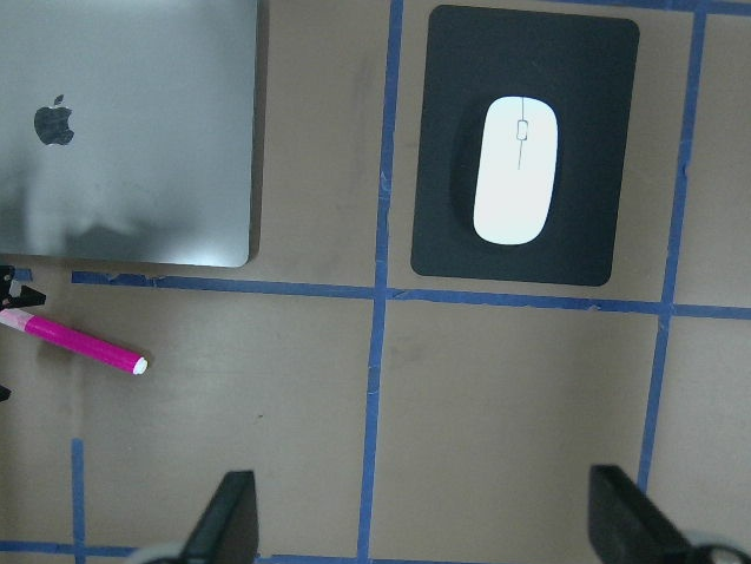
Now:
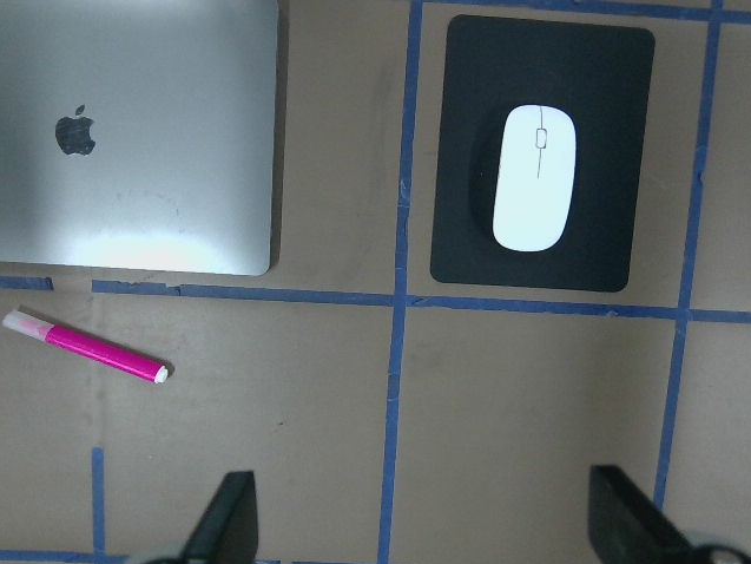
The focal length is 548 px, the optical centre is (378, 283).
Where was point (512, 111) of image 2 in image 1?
[493, 102]
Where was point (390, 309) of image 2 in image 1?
[371, 302]
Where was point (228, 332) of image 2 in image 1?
[207, 323]
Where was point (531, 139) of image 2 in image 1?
[512, 131]
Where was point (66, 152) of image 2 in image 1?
[45, 142]
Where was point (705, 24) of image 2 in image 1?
[691, 14]
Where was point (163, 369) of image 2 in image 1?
[142, 361]
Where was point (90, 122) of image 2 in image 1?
[69, 112]
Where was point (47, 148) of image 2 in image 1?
[27, 138]
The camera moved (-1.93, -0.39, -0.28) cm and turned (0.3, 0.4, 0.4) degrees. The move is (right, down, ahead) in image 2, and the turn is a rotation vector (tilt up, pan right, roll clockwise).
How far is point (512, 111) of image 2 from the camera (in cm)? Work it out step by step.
Match in image 1: (493, 102)
Lens distortion: small
Corrected for the turn = (493, 102) rotated by (-0.3, -0.4, -0.4) degrees = (488, 105)
Disparity in x = 488 - 512 = -24 px
Pixels from centre = 488 - 378 = 110 px
Depth = (focal length × move right - pixels from centre × move ahead) / disparity = (548 × (-1.93) - 110 × (-0.28)) / (-24) = (-1057.64 - (-30.8)) / (-24) = -1026.84 / (-24) = 42.8 cm
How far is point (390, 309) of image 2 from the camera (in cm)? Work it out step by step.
Match in image 1: (371, 302)
Lens distortion: small
Corrected for the turn = (371, 302) rotated by (-0.3, -0.4, -0.4) degrees = (367, 305)
Disparity in x = 367 - 390 = -23 px
Pixels from centre = 367 - 378 = -11 px
Depth = (focal length × move right - pixels from centre × move ahead) / disparity = (548 × (-1.93) - (-11) × (-0.28)) / (-23) = (-1057.64 - 3.08) / (-23) = -1060.72 / (-23) = 46.1 cm
